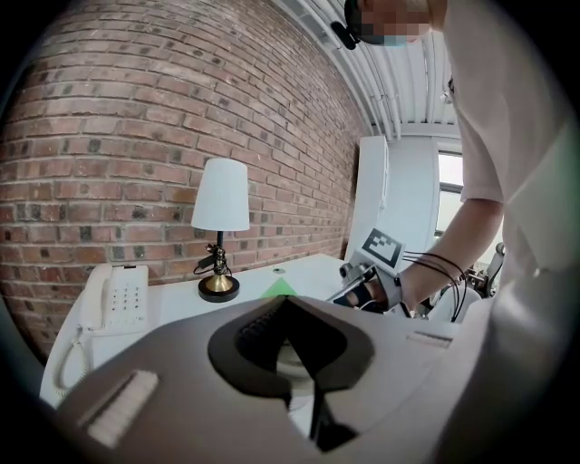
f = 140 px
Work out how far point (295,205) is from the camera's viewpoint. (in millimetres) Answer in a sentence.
In camera coordinates, point (295,205) has a depth of 758 mm.
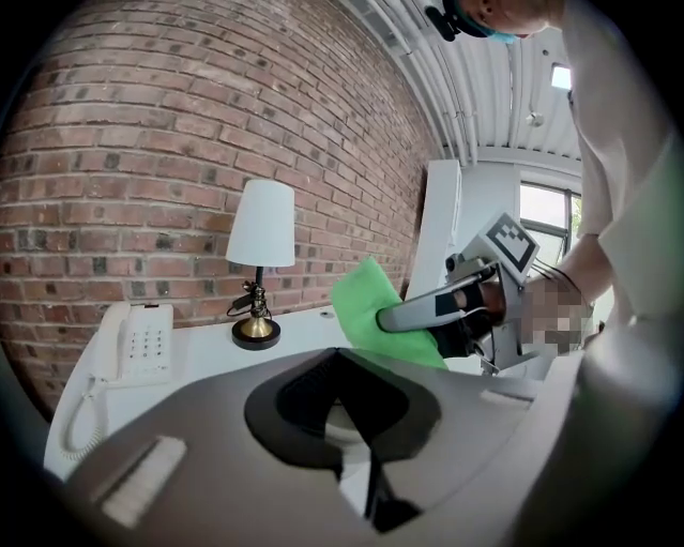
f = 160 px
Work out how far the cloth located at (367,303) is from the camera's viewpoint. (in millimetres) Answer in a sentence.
In camera coordinates, the cloth located at (367,303) has a depth of 169 mm.
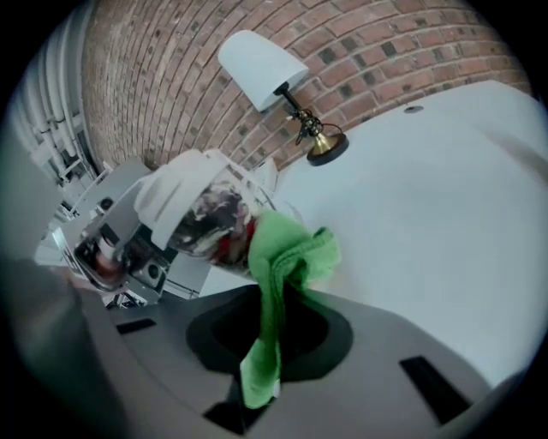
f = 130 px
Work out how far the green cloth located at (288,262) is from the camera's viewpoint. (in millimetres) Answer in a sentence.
In camera coordinates, the green cloth located at (288,262) has a depth of 95 mm.
